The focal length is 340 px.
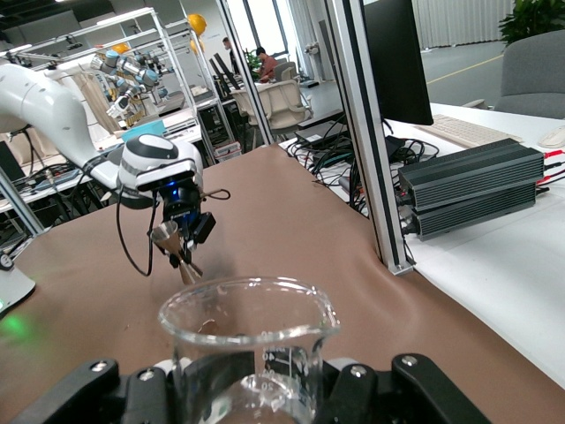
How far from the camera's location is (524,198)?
681 millimetres

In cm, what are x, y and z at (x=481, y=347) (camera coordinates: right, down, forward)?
(26.4, 18.0, 45.3)

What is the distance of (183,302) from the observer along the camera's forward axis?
0.452ft

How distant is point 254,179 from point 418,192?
752mm

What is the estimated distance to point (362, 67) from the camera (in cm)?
47.7

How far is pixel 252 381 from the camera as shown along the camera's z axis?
101 mm

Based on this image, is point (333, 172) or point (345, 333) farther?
point (333, 172)

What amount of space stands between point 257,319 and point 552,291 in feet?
1.812

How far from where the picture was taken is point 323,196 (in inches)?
39.55

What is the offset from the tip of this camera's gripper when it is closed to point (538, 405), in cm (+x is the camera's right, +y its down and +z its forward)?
(29.3, 15.4, 21.2)

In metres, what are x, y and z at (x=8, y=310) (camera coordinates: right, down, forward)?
(-0.799, 0.281, 0.979)

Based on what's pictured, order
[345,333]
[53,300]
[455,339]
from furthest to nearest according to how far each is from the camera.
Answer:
[53,300] > [345,333] > [455,339]

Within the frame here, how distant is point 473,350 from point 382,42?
2.488 feet

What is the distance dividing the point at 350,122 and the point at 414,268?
11.86 inches

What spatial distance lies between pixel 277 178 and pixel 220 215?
264 mm

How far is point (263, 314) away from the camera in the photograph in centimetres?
15.4

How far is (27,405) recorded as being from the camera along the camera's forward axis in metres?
0.617

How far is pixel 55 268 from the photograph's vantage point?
114.7 centimetres

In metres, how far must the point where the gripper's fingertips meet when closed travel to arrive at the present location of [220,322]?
0.024

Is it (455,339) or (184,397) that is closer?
(184,397)

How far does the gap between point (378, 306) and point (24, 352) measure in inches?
31.22

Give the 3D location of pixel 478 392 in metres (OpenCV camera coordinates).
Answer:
(0.234, 0.215, 0.406)

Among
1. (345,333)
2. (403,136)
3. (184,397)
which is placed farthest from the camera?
(403,136)

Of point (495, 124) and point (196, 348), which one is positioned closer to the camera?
point (196, 348)

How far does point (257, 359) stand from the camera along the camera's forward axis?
4.05 inches

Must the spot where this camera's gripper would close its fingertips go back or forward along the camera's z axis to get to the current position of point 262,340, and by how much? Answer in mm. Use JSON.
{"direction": "back", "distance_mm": 60}

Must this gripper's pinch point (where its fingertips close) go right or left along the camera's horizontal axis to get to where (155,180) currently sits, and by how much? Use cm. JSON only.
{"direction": "left", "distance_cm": 21.9}
